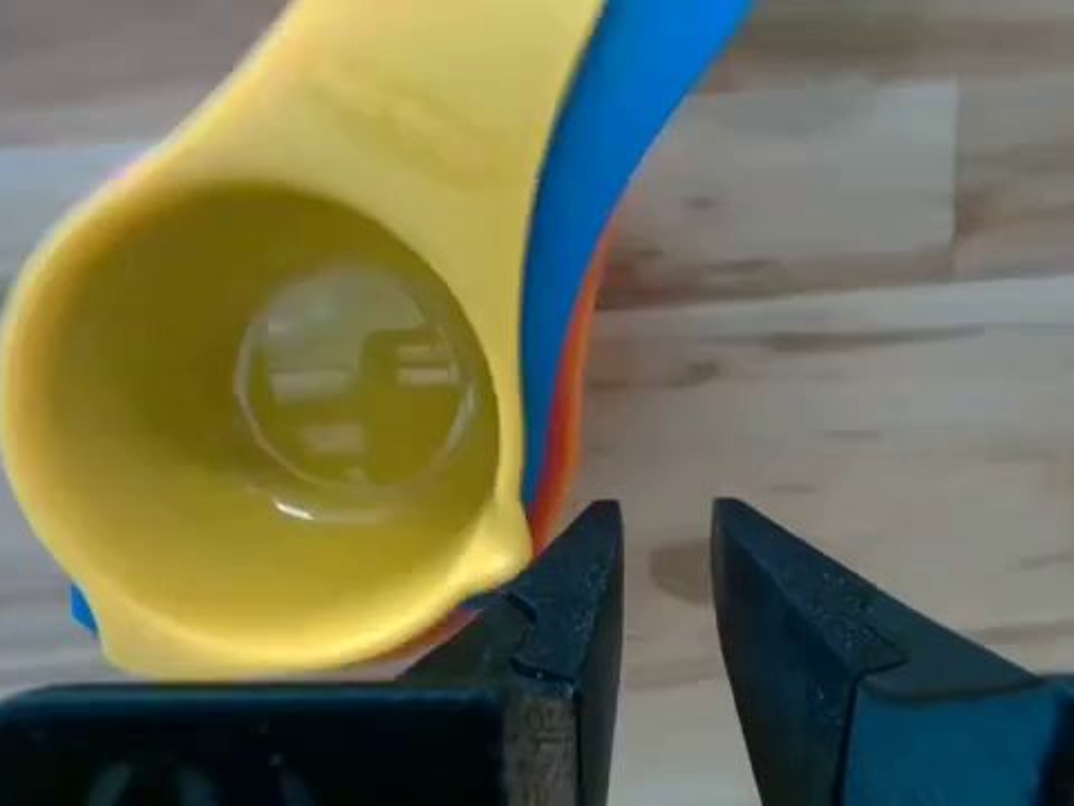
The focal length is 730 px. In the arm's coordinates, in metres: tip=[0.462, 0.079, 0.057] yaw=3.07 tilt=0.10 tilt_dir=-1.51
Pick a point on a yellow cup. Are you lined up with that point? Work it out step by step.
Yellow cup: pixel (280, 426)
Spot straight below the gripper: (655, 416)
Offset right in the image ~ -0.077 m
Offset up in the image ~ 0.003 m
Image right, in the arm's axes = (cos(yaw), sin(yaw)) = (cos(3.07), sin(3.07)) = (-0.997, 0.072)
Image up, in the arm's axes = (-sin(yaw), cos(yaw)) = (-0.072, -0.997)
Move = offset right * image right + offset up * image up = -0.077 * (-0.997, 0.072) + 0.003 * (-0.072, -0.997) = (0.077, -0.009) m
New position = tip + move = (0.462, 0.079) + (0.077, -0.009) = (0.539, 0.070) m
Distance to move = sqrt(0.077**2 + (-0.009)**2) = 0.078 m
Lined up (within 0.02 m)? 0.078 >= 0.02, so no
